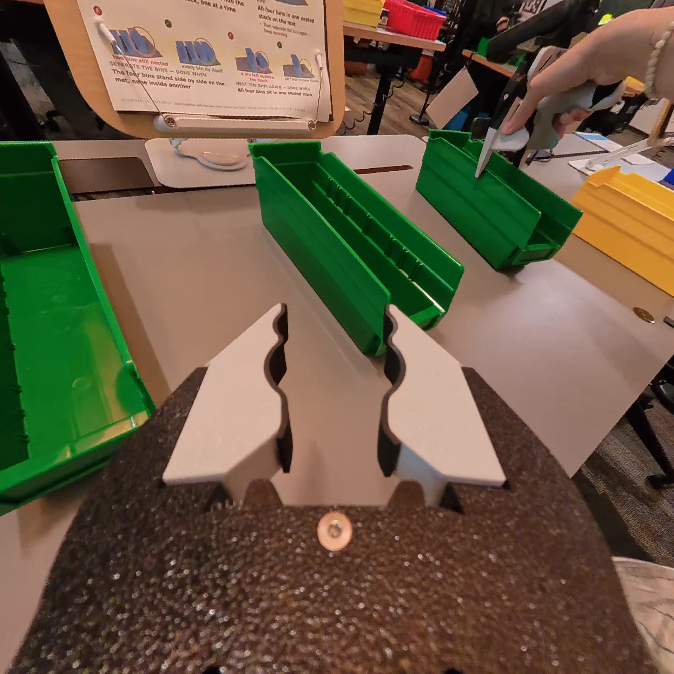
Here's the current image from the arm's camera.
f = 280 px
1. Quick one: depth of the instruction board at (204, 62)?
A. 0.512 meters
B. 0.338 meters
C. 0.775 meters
B. 0.338 meters
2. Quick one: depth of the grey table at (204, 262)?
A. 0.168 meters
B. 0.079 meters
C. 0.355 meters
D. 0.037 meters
C. 0.355 meters
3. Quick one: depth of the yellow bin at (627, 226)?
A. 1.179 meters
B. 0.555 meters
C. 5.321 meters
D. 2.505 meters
B. 0.555 meters
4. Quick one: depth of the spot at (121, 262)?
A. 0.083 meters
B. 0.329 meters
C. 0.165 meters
B. 0.329 meters
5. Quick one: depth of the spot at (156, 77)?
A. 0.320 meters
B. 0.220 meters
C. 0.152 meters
A. 0.320 meters
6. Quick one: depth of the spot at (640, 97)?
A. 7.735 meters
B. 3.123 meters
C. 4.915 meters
B. 3.123 meters
